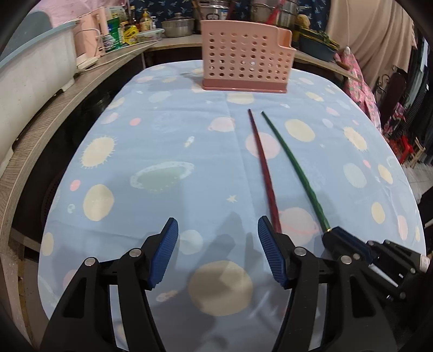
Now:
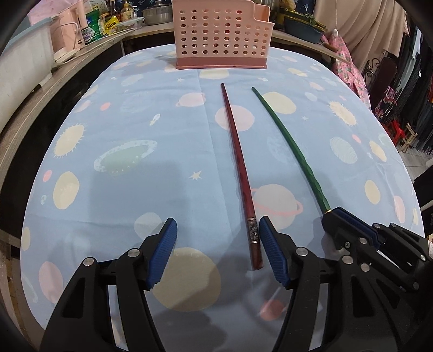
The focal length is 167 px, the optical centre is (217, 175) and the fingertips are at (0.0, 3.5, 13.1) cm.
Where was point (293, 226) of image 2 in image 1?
[310, 243]
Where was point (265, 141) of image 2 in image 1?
[289, 168]
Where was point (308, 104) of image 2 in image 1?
[325, 131]
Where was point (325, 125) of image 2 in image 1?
[340, 152]
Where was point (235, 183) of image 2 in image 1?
[265, 206]
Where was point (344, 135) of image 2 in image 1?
[356, 161]
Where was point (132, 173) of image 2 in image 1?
[170, 193]
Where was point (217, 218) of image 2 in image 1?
[250, 236]
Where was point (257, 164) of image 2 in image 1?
[283, 190]
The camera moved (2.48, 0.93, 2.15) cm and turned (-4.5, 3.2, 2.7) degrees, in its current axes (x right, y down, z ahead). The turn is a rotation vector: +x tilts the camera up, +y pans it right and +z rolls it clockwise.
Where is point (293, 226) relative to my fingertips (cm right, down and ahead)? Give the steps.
Same point in image 1: (310, 243)
Lens distortion: too large to triangulate
Depth ≈ 12.6 cm
Right of the camera ≈ 6.5 cm
Down from the camera ≈ 4.3 cm
Offset = (right, down, depth) - fingertips = (6.5, 4.3, 12.6) - (0.0, 3.5, 13.1) = (6.5, 0.8, -0.5) cm
Between the fingers? no
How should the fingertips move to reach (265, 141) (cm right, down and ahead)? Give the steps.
Same point in image 1: (289, 168)
Lens distortion: too large to triangulate
Depth ≈ 17.2 cm
Right of the camera ≈ 5.2 cm
Down from the camera ≈ -3.7 cm
Offset = (right, down, depth) - fingertips = (5.2, -3.7, 17.2) - (0.0, 3.5, 13.1) = (5.2, -7.2, 4.1) cm
Between the fingers? no
